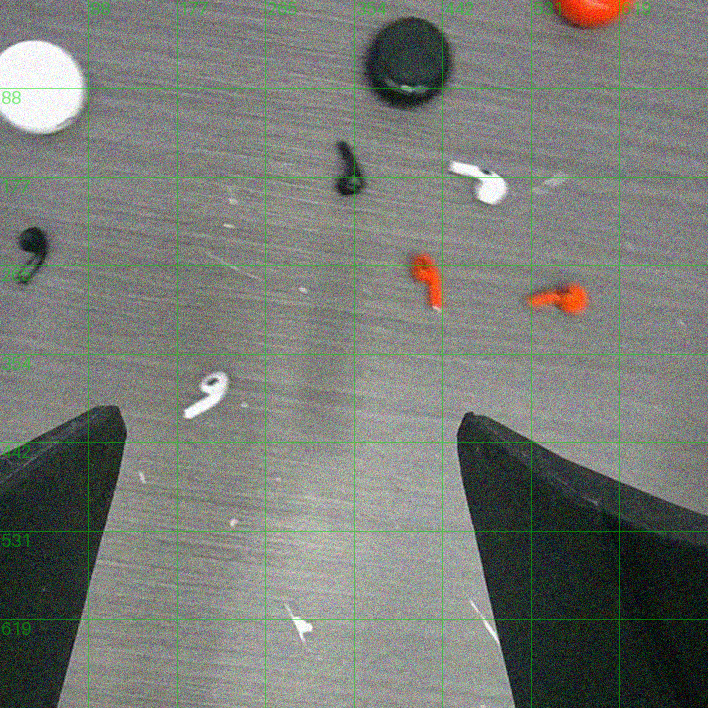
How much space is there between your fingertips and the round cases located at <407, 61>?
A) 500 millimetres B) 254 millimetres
B
